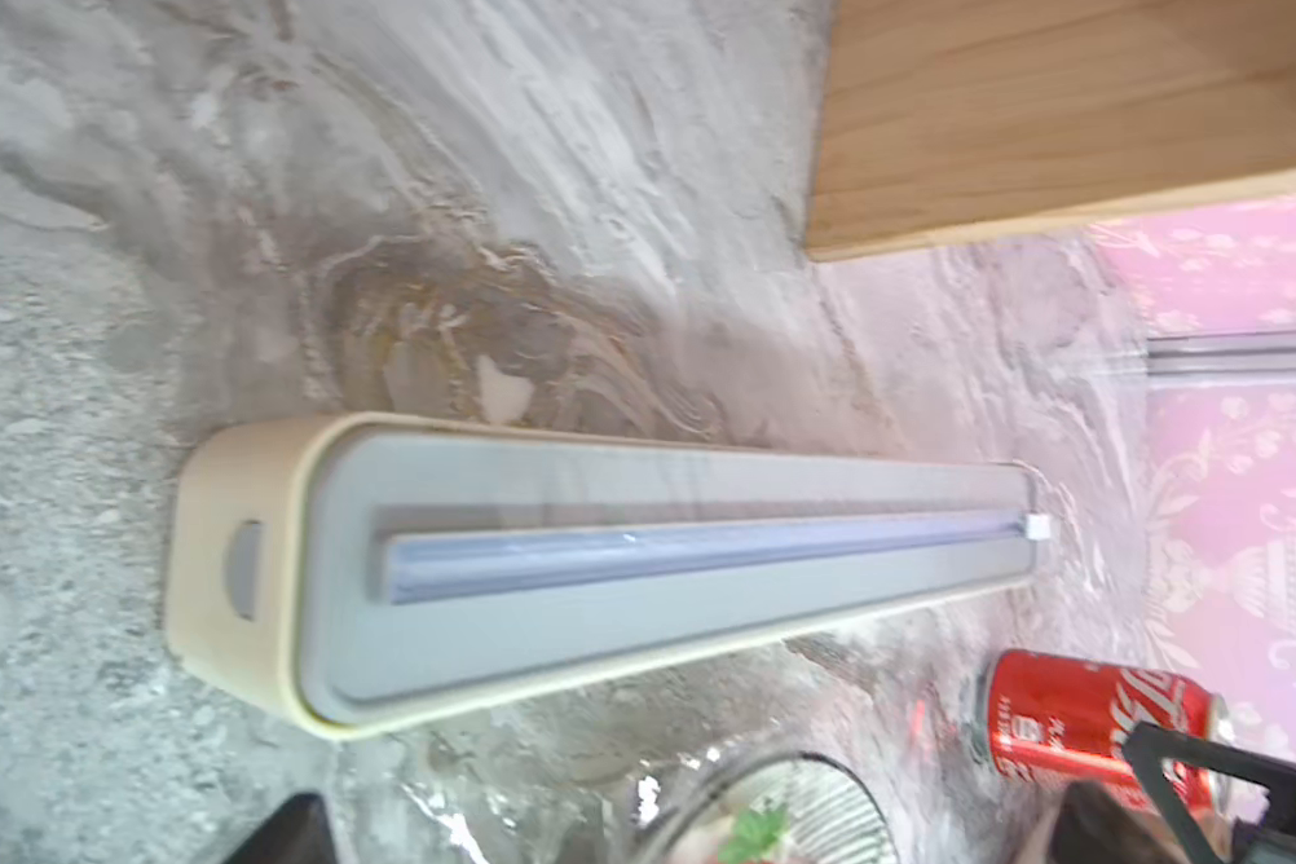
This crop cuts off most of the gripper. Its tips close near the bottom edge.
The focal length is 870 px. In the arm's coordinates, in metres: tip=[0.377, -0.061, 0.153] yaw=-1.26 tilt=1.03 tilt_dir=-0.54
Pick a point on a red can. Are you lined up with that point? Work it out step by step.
Red can: at (1065, 706)
Where the gripper would land if lowered straight down: (312, 698)
Offset right in the image ≈ 0.416 m
Offset up in the image ≈ -0.085 m
Image right, in the arm's axes = (cos(yaw), sin(yaw)) = (cos(-1.26), sin(-1.26)) = (0.306, -0.952)
Image up, in the arm's axes = (-sin(yaw), cos(yaw)) = (0.952, 0.306)
Move = offset right × image right + offset up × image up = 0.416 × (0.306, -0.952) + (-0.085) × (0.952, 0.306) = (0.046, -0.422) m
New position = tip + move = (0.377, -0.061) + (0.046, -0.422) = (0.423, -0.483) m
Distance to move = √(0.046² + (-0.422)²) = 0.424 m
Lined up (within 0.02 m)? 0.424 ≥ 0.02, so no
